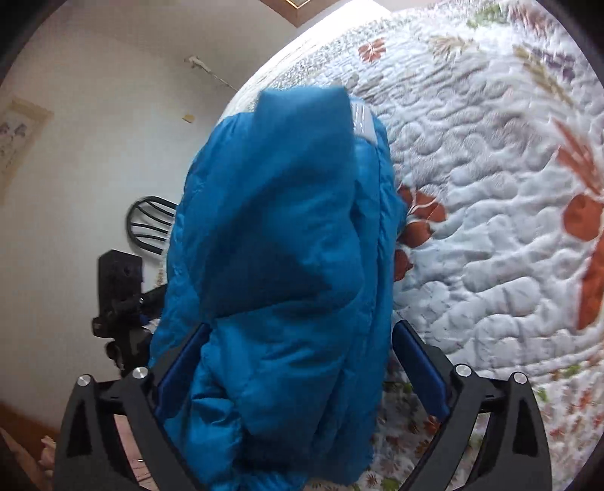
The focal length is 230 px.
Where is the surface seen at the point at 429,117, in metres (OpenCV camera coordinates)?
(0.093, -0.102, 0.128)

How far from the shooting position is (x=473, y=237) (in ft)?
0.304

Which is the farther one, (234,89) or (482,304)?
(234,89)

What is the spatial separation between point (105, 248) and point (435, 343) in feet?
5.100

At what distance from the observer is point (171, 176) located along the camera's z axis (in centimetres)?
138.6

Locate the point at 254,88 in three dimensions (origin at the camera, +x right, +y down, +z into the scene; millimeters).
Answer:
(-186, -662, 715)

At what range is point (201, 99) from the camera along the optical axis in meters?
1.560

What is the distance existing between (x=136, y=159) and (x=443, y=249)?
1.756 meters

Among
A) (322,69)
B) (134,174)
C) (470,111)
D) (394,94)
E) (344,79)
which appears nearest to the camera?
(470,111)

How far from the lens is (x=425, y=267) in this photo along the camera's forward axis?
10.8 centimetres

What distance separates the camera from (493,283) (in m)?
0.079

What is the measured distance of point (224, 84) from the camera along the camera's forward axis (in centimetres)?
156.3

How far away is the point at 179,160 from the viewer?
1.432 m

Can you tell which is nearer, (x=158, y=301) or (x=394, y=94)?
(x=394, y=94)

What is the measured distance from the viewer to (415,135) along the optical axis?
0.442ft

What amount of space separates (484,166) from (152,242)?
5.010ft

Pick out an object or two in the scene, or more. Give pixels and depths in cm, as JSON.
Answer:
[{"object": "dark chair", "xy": [150, 223], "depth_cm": 122.3}]

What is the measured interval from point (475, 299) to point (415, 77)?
0.195 meters
